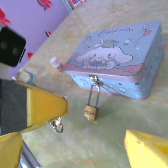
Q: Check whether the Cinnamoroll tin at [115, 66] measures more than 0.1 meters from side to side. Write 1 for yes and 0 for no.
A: 1
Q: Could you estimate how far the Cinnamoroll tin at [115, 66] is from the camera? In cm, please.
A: 23.1 centimeters, roughly.
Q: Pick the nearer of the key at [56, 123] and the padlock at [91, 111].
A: Closer: the key
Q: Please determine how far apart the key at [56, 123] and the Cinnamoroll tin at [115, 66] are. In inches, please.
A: ~5.7 inches
